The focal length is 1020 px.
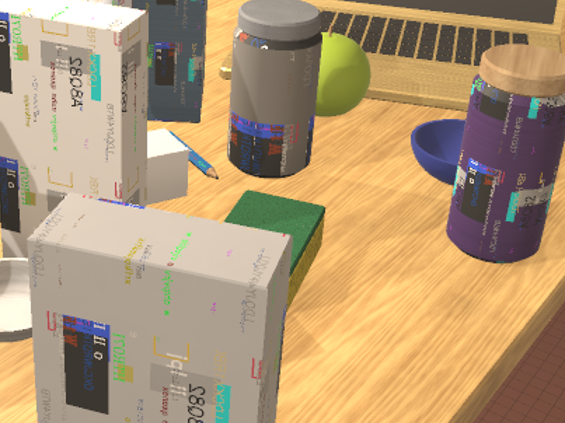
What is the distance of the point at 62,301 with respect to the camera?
39.5 cm

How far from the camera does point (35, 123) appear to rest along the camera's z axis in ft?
2.062

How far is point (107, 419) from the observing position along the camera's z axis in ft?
1.377

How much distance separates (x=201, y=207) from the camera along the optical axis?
78.3 cm

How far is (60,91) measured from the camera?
24.07 inches

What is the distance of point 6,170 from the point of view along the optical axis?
0.653 m

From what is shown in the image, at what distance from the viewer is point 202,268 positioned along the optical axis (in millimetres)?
376

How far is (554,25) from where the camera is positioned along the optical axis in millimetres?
1143

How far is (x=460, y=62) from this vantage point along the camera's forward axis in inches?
41.29
